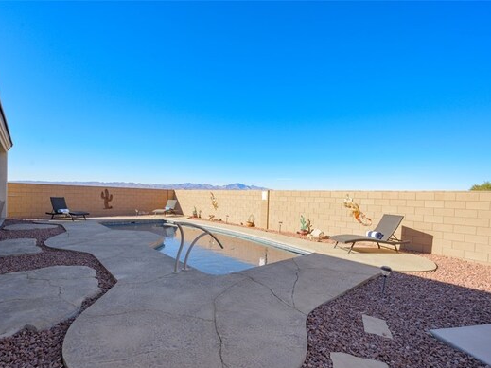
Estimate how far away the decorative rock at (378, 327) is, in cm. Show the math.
Endpoints: (362, 315), (391, 338)
Real size ≈ 40.1 cm
Size in pixels = √((391 − 362)² + (338 − 315)²) = 37 px
Focal length ≈ 250 px
Depth = focal length × real size ÷ size in pixels = 250 × 40.1 ÷ 37 = 270.9 cm
